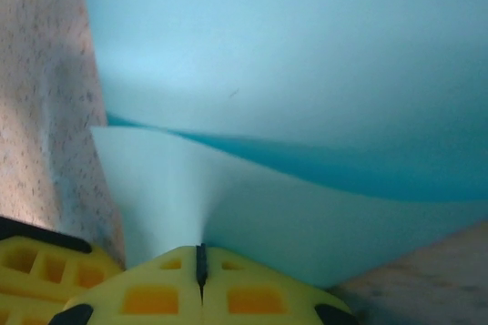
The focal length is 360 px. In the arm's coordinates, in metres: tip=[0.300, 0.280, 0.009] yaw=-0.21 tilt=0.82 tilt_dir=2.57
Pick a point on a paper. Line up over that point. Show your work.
Paper: at (269, 22)
Going straight down, the gripper lands at: (211, 261)
Error right in the picture: about 0.018 m
Error up in the picture: about 0.060 m
Picture right, in the arm's axes = (cos(yaw), sin(yaw)) = (cos(-0.21), sin(-0.21)) = (0.978, -0.208)
Picture up, in the arm's axes = (-sin(yaw), cos(yaw)) = (0.208, 0.978)
Move = error right * picture right + error up * picture up = 0.018 * (0.978, -0.208) + 0.060 * (0.208, 0.978) = (0.030, 0.055) m
Target = tip + move = (0.300, 0.280) + (0.030, 0.055) = (0.330, 0.335) m
Length of the move = sqrt(0.030^2 + 0.055^2) = 0.063 m
Lined up already (within 0.02 m)? 0.063 >= 0.02, so no
